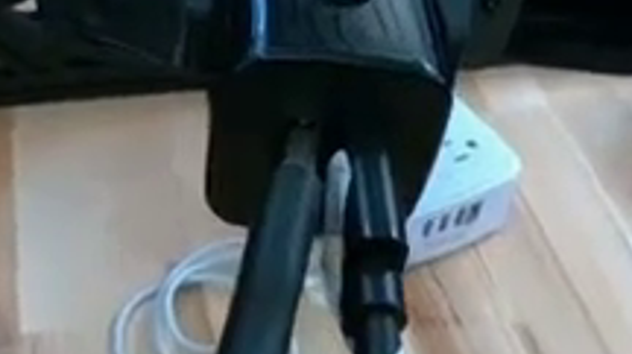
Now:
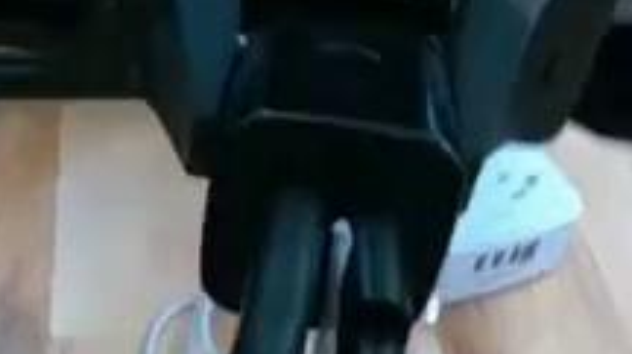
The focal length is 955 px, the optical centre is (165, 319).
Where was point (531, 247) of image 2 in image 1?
[475, 207]
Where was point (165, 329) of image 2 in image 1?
[131, 317]
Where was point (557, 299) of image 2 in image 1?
[504, 256]
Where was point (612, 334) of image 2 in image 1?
[561, 285]
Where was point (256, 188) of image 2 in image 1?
moved
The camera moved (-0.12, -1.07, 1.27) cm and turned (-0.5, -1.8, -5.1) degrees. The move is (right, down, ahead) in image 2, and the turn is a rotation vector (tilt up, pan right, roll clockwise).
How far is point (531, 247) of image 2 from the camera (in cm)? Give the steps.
Match in image 1: (475, 207)
Lens distortion: small
Corrected for the turn = (475, 207) rotated by (0.5, 1.8, 5.1) degrees = (518, 227)
Disparity in y = 227 - 247 = -20 px
Pixels from centre = 227 - 319 = -92 px
Depth = (focal length * move down - pixels from centre * move ahead) / disparity = (955 * (-1.07) - (-92) * 1.27) / (-20) = (-1021.85 - (-116.84)) / (-20) = -905.01 / (-20) = 45.3 cm
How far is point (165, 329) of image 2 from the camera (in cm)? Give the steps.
Match in image 1: (131, 317)
Lens distortion: small
Corrected for the turn = (131, 317) rotated by (0.5, 1.8, 5.1) degrees = (162, 307)
Disparity in y = 307 - 329 = -22 px
Pixels from centre = 307 - 319 = -12 px
Depth = (focal length * move down - pixels from centre * move ahead) / disparity = (955 * (-1.07) - (-12) * 1.27) / (-22) = (-1021.85 - (-15.24)) / (-22) = -1006.61 / (-22) = 45.8 cm
